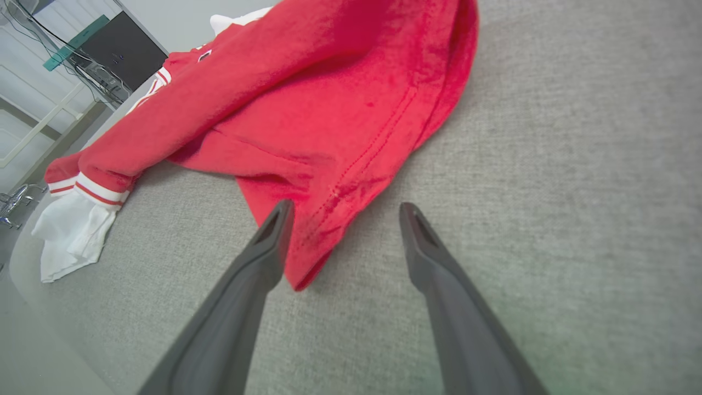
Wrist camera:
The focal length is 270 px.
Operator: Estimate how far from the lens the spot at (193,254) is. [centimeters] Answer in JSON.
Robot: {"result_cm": 15.4}
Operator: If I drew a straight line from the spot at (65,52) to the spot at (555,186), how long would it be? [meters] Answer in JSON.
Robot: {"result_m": 2.227}
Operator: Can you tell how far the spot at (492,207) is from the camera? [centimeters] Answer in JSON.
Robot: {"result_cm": 9.5}
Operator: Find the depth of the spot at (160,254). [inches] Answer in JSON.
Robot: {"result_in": 6.6}
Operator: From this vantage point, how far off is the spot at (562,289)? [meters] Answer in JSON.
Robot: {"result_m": 0.076}
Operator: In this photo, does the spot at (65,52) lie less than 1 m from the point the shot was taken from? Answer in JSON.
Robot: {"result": false}
